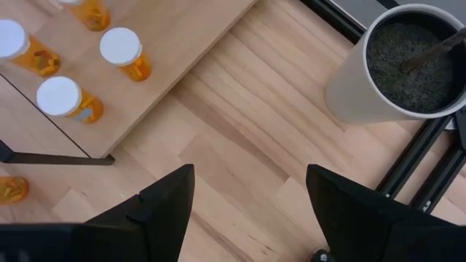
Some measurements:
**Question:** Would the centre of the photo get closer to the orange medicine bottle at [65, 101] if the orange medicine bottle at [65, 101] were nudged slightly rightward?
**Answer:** yes

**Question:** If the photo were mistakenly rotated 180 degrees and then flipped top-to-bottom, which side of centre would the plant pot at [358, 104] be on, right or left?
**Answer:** left

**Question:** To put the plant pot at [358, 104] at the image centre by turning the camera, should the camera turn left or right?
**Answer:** right

